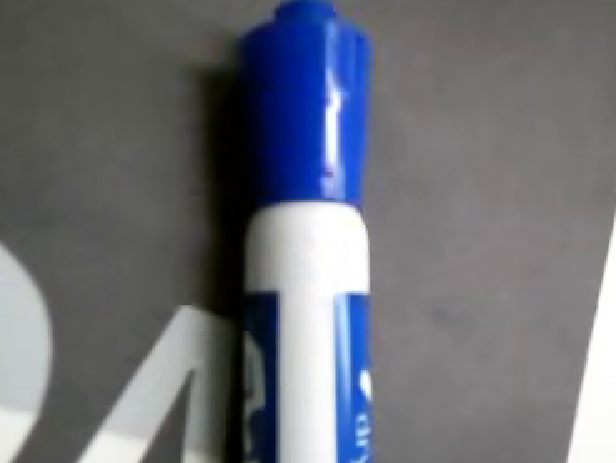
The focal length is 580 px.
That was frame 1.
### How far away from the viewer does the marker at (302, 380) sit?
6.9 centimetres

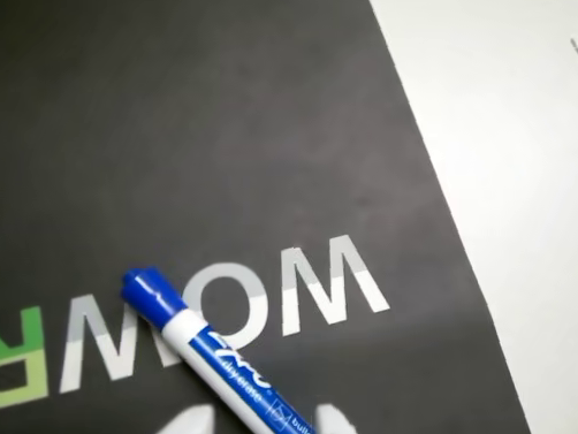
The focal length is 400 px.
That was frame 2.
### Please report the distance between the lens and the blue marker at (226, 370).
15.2 centimetres

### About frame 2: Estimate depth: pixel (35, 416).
15.8 centimetres

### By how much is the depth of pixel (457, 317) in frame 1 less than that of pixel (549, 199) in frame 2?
10.5 centimetres

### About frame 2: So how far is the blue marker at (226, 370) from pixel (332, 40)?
16.9 centimetres

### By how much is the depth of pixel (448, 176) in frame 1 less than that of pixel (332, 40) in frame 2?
11.9 centimetres

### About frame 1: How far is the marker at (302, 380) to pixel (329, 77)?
3.8 centimetres

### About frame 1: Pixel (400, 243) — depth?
8.9 centimetres

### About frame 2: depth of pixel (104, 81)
20.0 centimetres

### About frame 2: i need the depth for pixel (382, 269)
18.3 centimetres

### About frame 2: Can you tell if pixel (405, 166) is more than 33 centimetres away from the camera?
no

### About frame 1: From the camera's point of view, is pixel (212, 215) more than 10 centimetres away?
no

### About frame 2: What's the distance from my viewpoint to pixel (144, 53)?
20.5 centimetres

